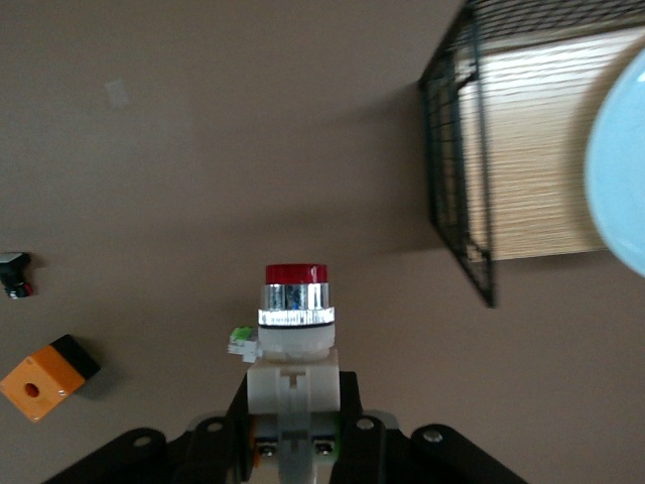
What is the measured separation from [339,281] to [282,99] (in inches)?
8.74

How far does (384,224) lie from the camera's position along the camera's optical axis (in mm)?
455

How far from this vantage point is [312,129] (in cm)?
43.8

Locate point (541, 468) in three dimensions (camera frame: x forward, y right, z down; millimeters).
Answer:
(509, 284, 292)

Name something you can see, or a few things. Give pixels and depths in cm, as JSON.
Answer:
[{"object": "red button", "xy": [295, 309], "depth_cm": 13.2}]

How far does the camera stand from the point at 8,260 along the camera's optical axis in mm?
509

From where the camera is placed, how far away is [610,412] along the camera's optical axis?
47.6cm

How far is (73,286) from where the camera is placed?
0.536 metres

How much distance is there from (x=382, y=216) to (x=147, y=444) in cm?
37.5

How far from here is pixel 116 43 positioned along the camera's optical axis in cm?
44.3

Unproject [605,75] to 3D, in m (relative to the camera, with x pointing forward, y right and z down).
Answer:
(0.249, 0.180, -0.110)

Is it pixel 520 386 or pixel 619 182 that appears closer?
pixel 619 182

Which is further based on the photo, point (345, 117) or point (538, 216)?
point (345, 117)

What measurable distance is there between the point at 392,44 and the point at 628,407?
50.8 centimetres

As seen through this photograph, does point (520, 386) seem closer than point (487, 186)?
No

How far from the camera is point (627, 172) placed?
256 mm

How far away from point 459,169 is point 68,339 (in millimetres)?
572

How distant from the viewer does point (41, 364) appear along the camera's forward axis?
0.501m
